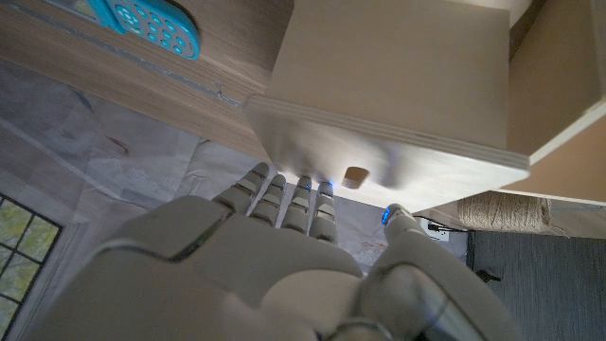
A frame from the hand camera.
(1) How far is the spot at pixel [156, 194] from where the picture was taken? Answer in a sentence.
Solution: The spot at pixel [156, 194] sits about 51.7 centimeters away.
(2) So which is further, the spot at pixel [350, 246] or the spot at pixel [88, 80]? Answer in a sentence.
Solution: The spot at pixel [350, 246] is deeper.
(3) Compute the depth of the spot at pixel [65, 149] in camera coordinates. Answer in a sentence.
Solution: The depth is 46.8 centimeters.
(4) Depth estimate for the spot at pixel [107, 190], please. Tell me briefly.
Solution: Roughly 48.4 centimeters.
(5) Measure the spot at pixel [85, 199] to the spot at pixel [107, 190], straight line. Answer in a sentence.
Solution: It's about 4.1 centimeters.
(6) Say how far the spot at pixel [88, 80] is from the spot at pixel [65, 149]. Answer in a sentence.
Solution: My estimate is 16.2 centimeters.
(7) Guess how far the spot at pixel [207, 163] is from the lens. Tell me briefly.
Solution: 57.2 centimeters from the camera.
